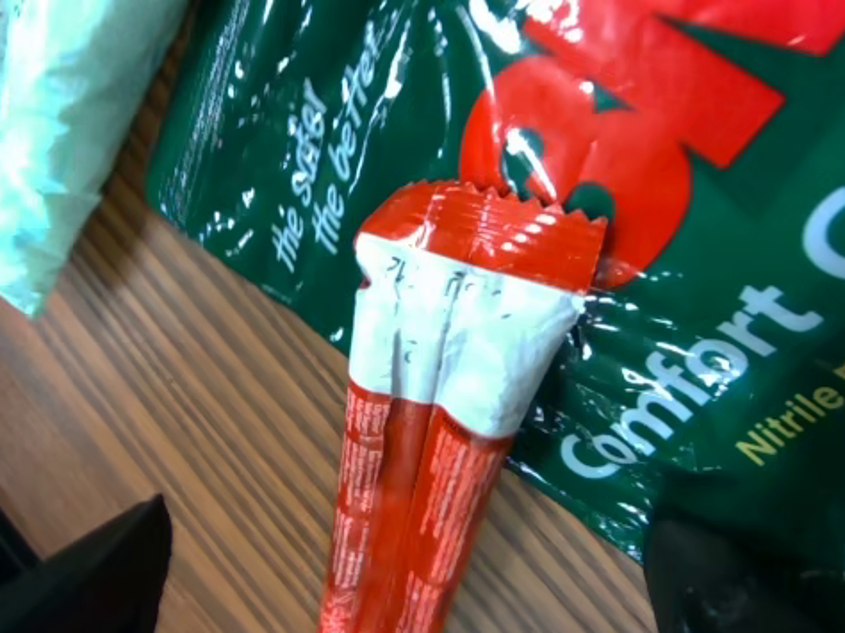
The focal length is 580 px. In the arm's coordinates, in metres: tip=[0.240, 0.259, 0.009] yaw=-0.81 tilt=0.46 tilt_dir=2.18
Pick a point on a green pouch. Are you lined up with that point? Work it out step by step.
Green pouch: at (754, 125)
Where the gripper would land: (418, 519)
Offset right in the picture ≈ 0.039 m
Offset up in the picture ≈ 0.064 m
Picture right, in the arm's axes = (cos(yaw), sin(yaw)) = (cos(-0.81), sin(-0.81)) = (0.689, -0.724)
Picture up, in the arm's axes = (-sin(yaw), cos(yaw)) = (0.724, 0.689)
Move = offset right · picture right + offset up · picture up = 0.039 · (0.689, -0.724) + 0.064 · (0.724, 0.689) = (0.073, 0.016) m
New position = tip + move = (0.240, 0.259) + (0.073, 0.016) = (0.313, 0.275) m
Distance to move = √(0.073² + 0.016²) = 0.075 m
Lined up (within 0.02 m)? 0.075 ≥ 0.02, so no
